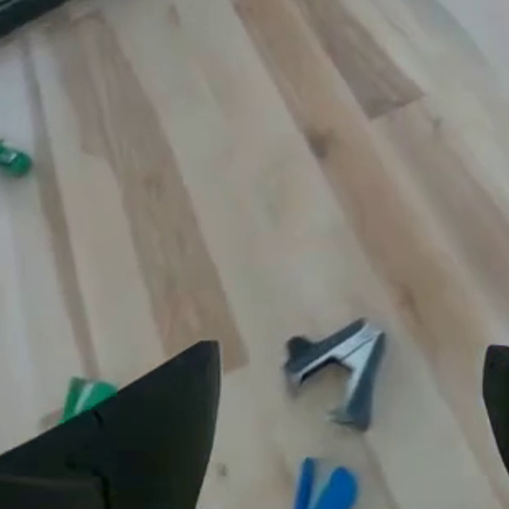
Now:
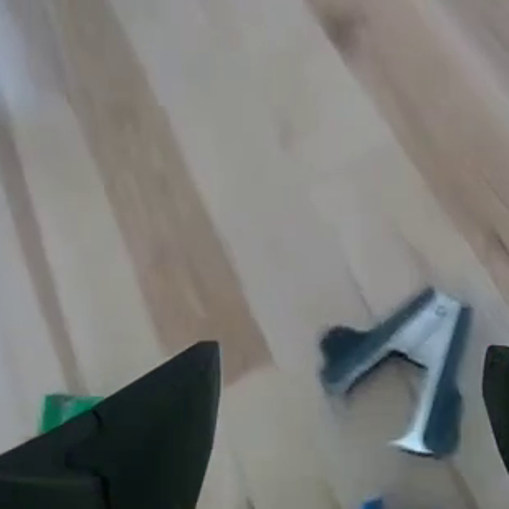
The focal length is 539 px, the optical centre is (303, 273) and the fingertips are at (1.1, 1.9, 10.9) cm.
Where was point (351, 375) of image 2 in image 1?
[304, 370]
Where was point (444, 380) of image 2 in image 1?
[364, 380]
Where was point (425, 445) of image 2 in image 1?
[347, 423]
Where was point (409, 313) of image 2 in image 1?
[345, 332]
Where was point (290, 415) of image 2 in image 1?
[257, 399]
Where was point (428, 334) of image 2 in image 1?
[356, 348]
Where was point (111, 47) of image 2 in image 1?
[147, 131]
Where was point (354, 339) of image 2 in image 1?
[307, 346]
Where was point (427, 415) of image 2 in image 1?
[349, 403]
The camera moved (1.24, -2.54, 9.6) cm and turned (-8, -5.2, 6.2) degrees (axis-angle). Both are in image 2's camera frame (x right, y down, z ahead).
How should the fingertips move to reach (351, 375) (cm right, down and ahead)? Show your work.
Match in image 1: (304, 370)
Lens distortion: small
Corrected for the turn = (304, 370) rotated by (8, 5.2, -6.2) degrees = (359, 291)
Shift in y = 291 - 375 = -84 px
Pixels from centre = 291 - 273 = 18 px
Depth = (focal length × move down - pixels from centre × move ahead) / shift = (539 × (-2.54) - 18 × 9.6) / (-84) = (-1369.06 - 172.8) / (-84) = -1541.86 / (-84) = 18.4 cm
Right of the camera = (x - centre x) × depth / focal length = (351 - 303) × 18.4 / 539 = 1.6 cm
Down from the camera = (y - centre y) × depth / focal length = (375 - 273) × 18.4 / 539 = 3.5 cm
Offset = (right, down, depth) - fingertips = (1.6, 3.5, 18.4) - (1.1, 1.9, 10.9) = (0.5, 1.6, 7.5) cm
Would closing now pinch that exact spot? no
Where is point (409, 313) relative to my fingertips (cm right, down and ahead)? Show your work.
Match in image 1: (345, 332)
Lens distortion: small
Corrected for the turn = (345, 332) rotated by (8, 5.2, -6.2) degrees = (396, 249)
Shift in y = 249 - 313 = -64 px
Pixels from centre = 249 - 273 = -24 px
Depth = (focal length × move down - pixels from centre × move ahead) / shift = (539 × (-2.54) - (-24) × 9.6) / (-64) = (-1369.06 - (-230.4)) / (-64) = -1138.66 / (-64) = 17.8 cm
Right of the camera = (x - centre x) × depth / focal length = (409 - 303) × 17.8 / 539 = 3.5 cm
Down from the camera = (y - centre y) × depth / focal length = (313 - 273) × 17.8 / 539 = 1.3 cm
Offset = (right, down, depth) - fingertips = (3.5, 1.3, 17.8) - (1.1, 1.9, 10.9) = (2.4, -0.6, 6.9) cm
Would closing now pinch that exact spot? no
